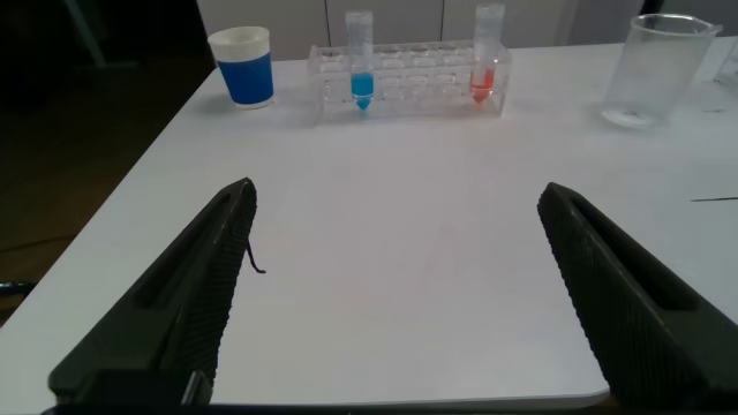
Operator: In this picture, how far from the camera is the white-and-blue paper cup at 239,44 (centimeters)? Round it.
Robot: 45 centimeters.
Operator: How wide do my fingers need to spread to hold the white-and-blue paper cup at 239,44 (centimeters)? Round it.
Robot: 6 centimeters.
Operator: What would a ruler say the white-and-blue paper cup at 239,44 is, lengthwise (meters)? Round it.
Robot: 0.11 meters.
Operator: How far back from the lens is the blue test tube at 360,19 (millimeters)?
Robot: 415 millimeters.
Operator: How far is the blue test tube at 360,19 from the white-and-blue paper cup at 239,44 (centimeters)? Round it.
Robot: 15 centimeters.
